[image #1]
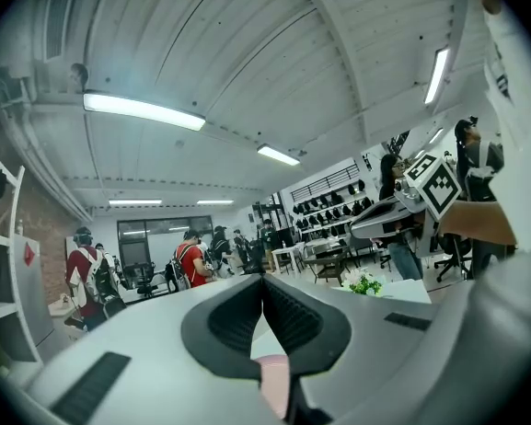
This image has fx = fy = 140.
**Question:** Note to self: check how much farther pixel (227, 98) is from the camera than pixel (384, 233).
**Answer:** approx. 1.2 meters

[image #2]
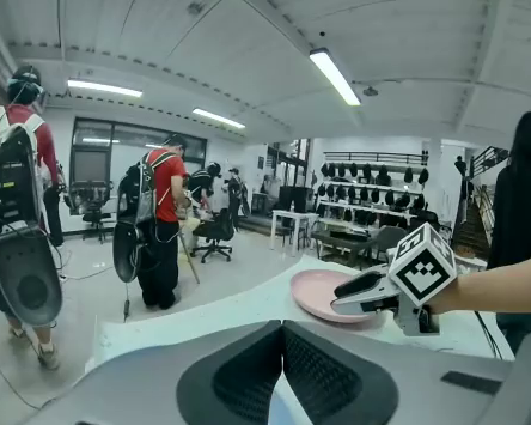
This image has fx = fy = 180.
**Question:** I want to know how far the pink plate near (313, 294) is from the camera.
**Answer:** approx. 0.4 meters

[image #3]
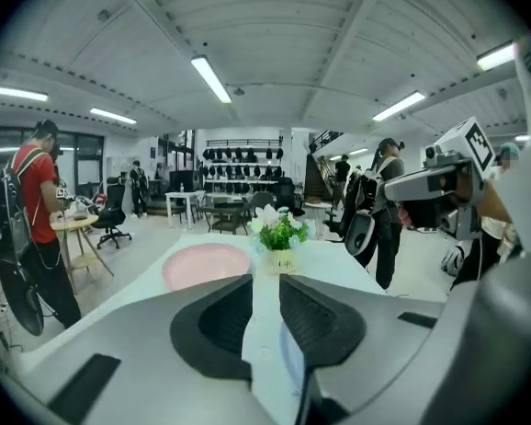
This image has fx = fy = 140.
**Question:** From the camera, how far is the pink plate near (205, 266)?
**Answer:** approx. 0.4 meters

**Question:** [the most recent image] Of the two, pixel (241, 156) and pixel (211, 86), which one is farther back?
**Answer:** pixel (241, 156)

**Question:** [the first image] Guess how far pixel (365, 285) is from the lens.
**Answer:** approx. 0.5 meters

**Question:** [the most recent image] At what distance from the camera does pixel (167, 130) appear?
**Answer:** approx. 3.4 meters

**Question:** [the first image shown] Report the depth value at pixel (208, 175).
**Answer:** approx. 3.2 meters

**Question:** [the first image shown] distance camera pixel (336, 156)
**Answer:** approx. 3.6 meters

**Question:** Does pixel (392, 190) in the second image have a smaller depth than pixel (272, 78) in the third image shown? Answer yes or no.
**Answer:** no

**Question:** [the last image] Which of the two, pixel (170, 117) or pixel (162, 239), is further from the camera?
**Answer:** pixel (170, 117)

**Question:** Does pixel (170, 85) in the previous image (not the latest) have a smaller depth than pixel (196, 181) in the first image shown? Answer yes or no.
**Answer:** yes

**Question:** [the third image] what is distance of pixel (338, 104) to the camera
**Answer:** approx. 2.3 meters

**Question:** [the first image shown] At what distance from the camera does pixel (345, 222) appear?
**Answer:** approx. 3.2 meters

